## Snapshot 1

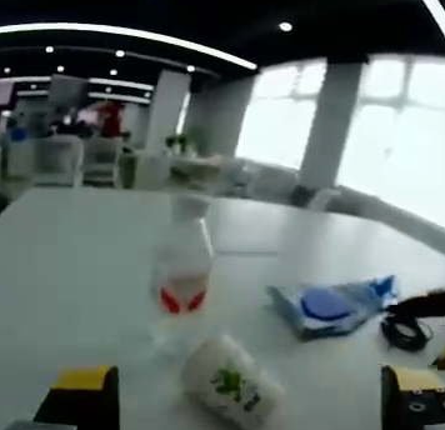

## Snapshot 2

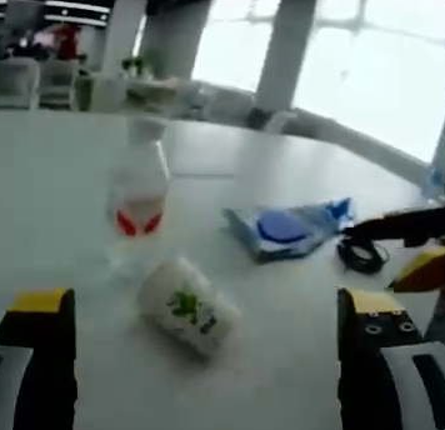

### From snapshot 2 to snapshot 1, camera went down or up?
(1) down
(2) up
(2) up

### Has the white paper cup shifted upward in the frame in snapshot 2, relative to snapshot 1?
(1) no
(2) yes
(2) yes

